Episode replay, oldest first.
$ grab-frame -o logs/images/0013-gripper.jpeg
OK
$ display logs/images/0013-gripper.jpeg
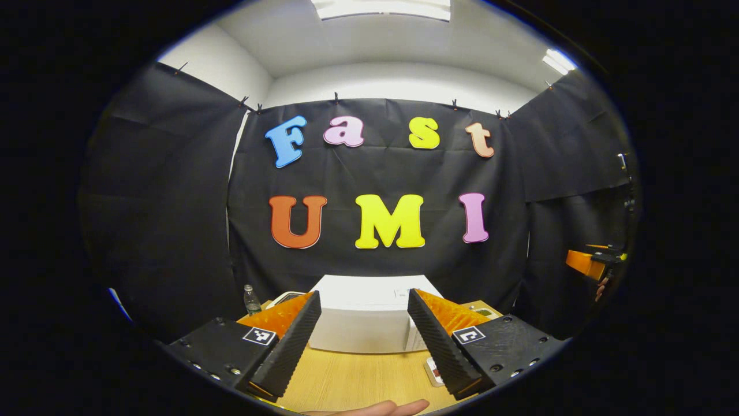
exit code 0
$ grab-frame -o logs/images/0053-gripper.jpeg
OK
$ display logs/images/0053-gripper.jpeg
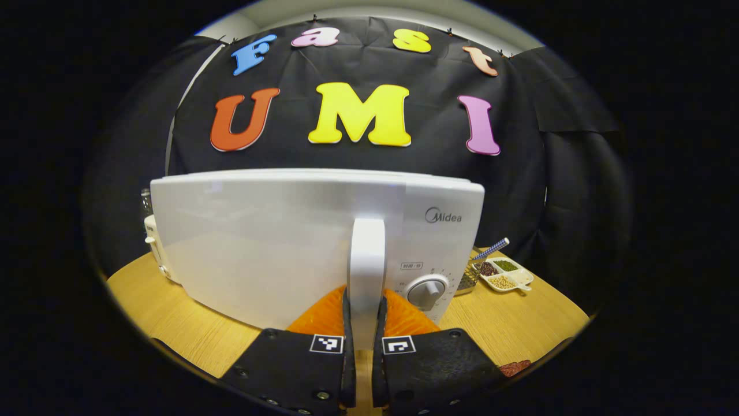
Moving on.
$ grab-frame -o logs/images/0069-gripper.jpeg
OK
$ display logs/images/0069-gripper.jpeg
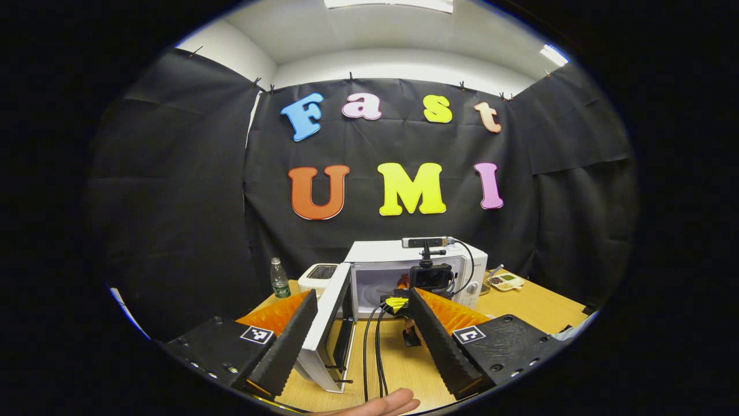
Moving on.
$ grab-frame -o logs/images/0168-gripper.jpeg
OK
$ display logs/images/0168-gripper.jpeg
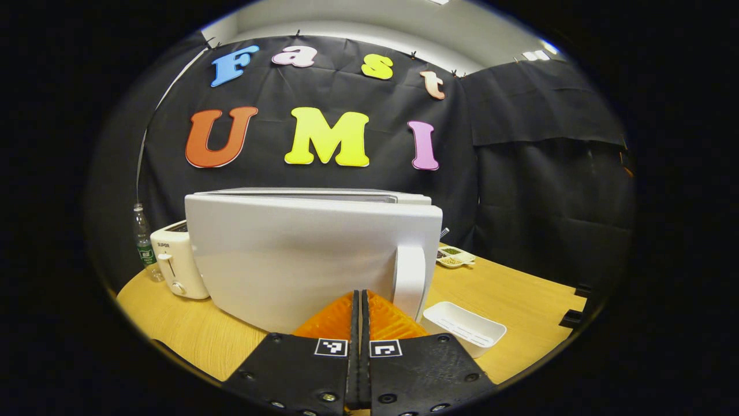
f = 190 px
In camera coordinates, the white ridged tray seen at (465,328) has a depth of 21.1 centimetres.
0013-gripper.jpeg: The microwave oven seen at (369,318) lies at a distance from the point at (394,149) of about 85.5 centimetres.
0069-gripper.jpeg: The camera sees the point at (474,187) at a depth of 83.7 centimetres.
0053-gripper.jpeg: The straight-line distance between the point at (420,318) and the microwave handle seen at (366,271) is 4.8 centimetres.
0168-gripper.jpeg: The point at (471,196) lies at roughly 94.5 centimetres from the camera.
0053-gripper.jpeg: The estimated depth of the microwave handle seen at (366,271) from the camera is 10.3 centimetres.
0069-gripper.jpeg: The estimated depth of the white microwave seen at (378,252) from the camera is 52.8 centimetres.
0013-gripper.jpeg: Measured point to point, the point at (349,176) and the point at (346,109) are 49.8 centimetres apart.
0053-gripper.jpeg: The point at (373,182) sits 11.9 centimetres from the camera.
